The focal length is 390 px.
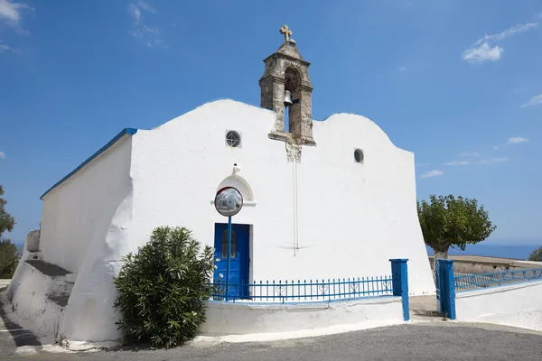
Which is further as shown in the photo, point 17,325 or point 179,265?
point 17,325

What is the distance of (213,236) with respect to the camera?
938 centimetres

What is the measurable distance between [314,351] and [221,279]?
3577mm

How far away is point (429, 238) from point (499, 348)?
11953 mm

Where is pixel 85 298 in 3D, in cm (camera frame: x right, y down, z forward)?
(-371, 236, 784)

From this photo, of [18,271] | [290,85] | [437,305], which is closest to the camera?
[437,305]

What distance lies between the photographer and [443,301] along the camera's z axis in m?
9.59

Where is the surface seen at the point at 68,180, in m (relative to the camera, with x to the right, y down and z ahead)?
(-7.15, -0.02, 13.83)

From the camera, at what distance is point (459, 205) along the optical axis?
18.4 m

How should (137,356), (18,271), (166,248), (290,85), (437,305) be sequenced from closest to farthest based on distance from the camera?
1. (137,356)
2. (166,248)
3. (437,305)
4. (290,85)
5. (18,271)

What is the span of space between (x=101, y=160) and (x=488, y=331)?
10.2m

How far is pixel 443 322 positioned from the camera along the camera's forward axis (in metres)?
8.91

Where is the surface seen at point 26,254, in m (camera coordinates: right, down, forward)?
(-10.17, 3.10, 16.31)

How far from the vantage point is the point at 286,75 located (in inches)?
464

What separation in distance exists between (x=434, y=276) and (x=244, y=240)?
880cm

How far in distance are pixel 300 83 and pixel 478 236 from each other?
477 inches

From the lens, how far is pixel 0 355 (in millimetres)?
7262

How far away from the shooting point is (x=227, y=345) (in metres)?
7.12

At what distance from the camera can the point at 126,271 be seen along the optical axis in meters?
7.78

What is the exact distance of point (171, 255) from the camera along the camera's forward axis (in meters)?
7.75

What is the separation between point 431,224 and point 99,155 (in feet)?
47.7

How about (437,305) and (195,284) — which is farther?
(437,305)
